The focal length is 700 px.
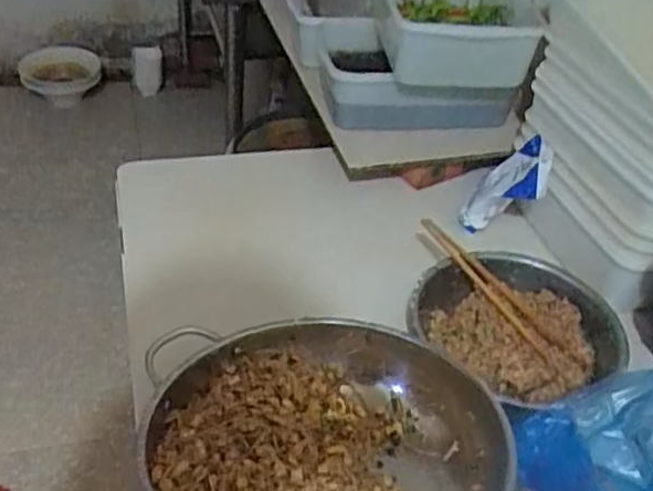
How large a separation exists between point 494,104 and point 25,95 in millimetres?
1993

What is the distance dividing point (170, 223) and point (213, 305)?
6.68 inches

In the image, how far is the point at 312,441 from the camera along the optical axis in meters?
0.659

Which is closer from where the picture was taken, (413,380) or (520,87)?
(413,380)

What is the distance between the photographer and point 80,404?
1.664 meters

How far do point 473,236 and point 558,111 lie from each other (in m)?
0.210

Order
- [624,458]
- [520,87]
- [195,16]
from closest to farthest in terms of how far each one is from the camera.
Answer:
[624,458], [520,87], [195,16]

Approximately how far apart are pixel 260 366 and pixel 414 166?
0.476 metres

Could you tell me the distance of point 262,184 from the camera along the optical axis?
1113 mm

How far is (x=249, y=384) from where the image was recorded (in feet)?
2.245

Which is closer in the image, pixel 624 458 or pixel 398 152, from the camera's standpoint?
pixel 624 458

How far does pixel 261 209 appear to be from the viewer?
1155 mm

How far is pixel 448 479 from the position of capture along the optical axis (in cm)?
65.3

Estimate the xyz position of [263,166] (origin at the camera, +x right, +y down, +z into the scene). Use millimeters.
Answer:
(-99, -123, 1094)

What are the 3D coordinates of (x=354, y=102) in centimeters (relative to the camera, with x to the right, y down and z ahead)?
(4.1, -21.2, 104.9)

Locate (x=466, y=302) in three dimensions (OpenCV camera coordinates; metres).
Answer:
(0.168, 0.068, 0.838)

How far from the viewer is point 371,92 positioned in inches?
40.91

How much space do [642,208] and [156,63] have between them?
2.272m

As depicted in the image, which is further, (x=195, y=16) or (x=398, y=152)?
(x=195, y=16)

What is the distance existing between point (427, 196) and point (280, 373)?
49.5 centimetres

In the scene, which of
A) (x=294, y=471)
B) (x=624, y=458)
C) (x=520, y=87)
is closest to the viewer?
(x=294, y=471)

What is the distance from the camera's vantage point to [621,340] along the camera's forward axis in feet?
2.520

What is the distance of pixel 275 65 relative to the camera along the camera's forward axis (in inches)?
71.65
